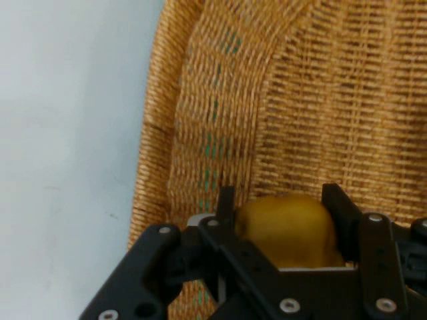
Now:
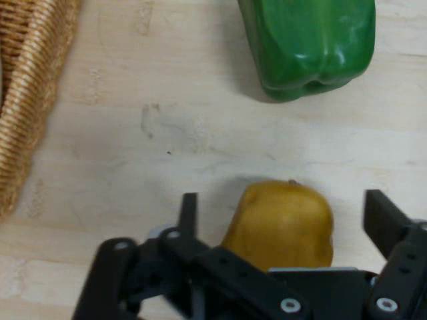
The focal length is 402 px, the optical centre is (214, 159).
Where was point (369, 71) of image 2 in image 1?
out of view
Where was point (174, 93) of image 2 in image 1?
out of view
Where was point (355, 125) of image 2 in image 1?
out of view
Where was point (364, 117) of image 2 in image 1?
out of view
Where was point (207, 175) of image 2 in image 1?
out of view
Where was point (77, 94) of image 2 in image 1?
out of view
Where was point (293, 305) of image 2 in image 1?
on the gripper
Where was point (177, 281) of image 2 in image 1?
moved
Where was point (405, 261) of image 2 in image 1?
on the gripper
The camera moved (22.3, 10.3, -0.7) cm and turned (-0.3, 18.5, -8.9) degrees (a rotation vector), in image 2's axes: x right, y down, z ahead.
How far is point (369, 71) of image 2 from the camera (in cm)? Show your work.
In image 1: out of view, so can't triangulate
Depth ≈ 24.5 cm
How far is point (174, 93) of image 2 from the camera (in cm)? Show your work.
In image 1: out of view, so can't triangulate
Depth ≈ 24.9 cm
